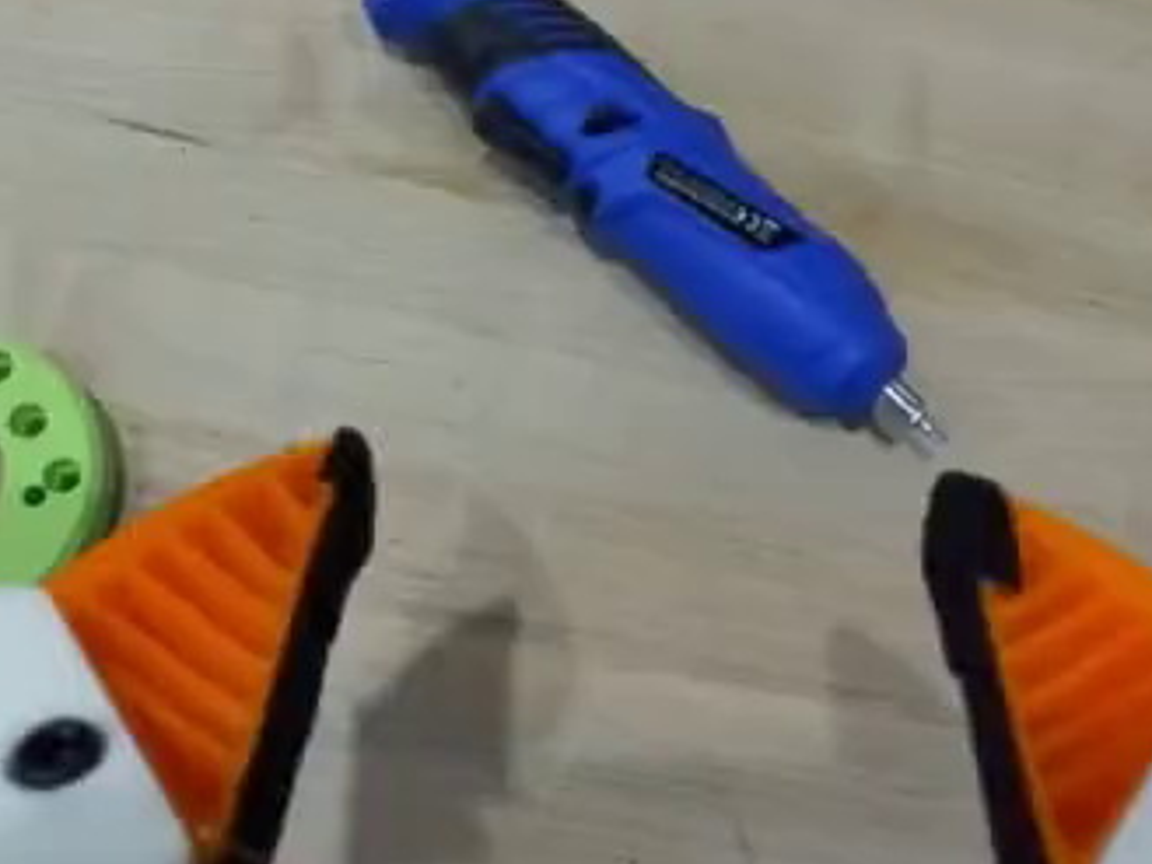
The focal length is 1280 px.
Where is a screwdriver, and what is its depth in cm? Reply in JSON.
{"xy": [632, 155], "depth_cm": 38.0}
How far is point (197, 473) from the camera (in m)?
0.376
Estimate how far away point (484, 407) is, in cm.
39.3
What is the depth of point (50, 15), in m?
0.414
